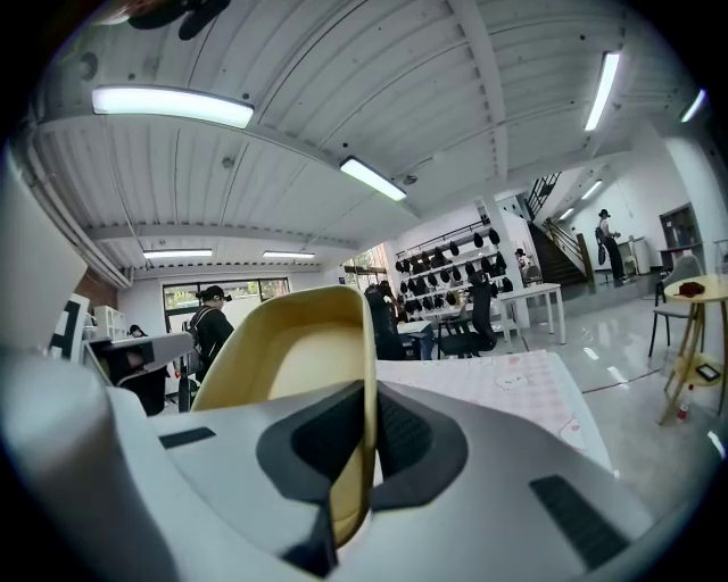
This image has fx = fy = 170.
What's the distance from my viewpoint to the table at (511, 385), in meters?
I'd estimate 0.32 meters.

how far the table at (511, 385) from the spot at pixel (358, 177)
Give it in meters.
Straight line: 2.31 meters.

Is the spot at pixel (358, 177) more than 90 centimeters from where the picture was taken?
yep

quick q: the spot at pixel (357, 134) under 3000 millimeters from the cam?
yep

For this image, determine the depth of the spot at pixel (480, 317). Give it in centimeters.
The depth is 162 centimeters.

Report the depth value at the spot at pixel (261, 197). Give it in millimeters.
About 2164 millimeters from the camera.

